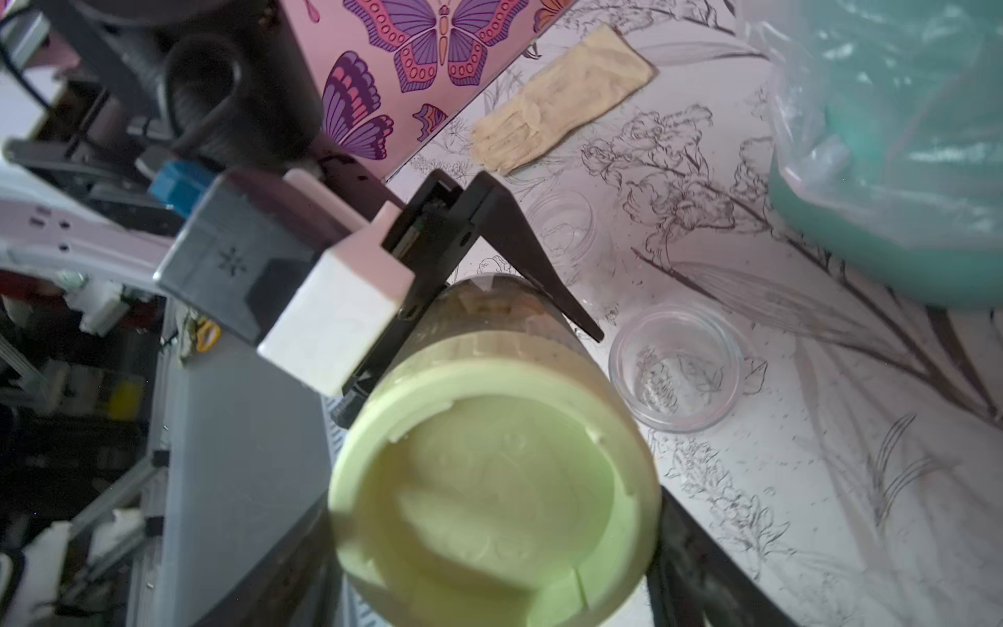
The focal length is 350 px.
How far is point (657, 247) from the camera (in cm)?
37.0
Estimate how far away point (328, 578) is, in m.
0.075
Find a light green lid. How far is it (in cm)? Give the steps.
Pixel: (471, 436)
Endpoints: (332, 478), (656, 478)
Size in the image = 656 − 332 = 324 px
Actual size ≈ 6.5 cm
Depth = focal length × actual size / size in the image = 350 × 6.5 / 324 = 7.0 cm
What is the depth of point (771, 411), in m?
0.283
